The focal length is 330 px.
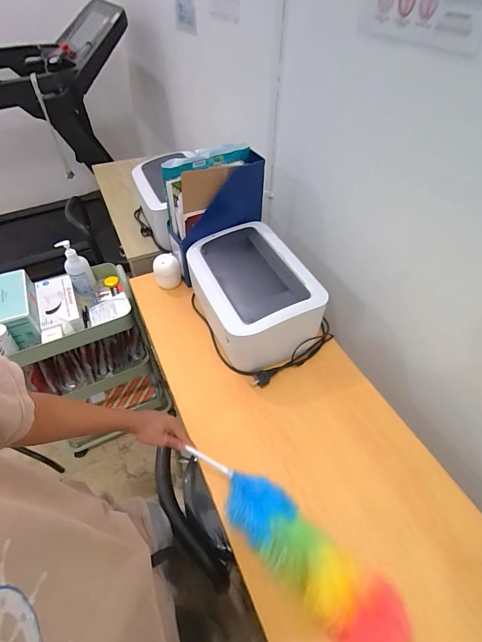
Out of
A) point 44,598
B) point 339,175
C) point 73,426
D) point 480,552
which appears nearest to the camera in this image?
point 44,598

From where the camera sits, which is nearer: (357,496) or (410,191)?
(357,496)

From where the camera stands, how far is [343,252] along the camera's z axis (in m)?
1.006

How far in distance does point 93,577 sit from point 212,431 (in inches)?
15.37

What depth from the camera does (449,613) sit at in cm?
49.1

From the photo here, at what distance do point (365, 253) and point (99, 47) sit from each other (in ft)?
4.233

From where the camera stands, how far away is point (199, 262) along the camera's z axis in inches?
32.44

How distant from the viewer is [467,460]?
842 mm

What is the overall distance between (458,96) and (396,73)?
0.127 m

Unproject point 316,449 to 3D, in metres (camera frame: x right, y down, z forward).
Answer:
(0.156, 0.266, 0.677)

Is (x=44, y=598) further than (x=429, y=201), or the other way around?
(x=429, y=201)

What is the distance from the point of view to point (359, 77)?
2.430ft

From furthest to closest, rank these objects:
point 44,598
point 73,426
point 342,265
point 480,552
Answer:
point 342,265 → point 480,552 → point 73,426 → point 44,598

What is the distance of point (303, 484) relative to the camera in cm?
63.8

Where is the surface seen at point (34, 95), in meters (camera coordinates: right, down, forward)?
(-0.808, -0.881, 1.274)

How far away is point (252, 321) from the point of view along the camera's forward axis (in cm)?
68.8

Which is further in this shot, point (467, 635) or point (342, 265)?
point (342, 265)

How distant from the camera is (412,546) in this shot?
554mm

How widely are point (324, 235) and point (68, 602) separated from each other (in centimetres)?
98.2

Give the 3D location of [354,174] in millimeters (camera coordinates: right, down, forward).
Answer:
(307, -396, 883)

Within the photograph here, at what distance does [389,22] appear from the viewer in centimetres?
58.8

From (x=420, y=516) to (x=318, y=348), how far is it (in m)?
0.392

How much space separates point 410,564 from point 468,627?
96 millimetres
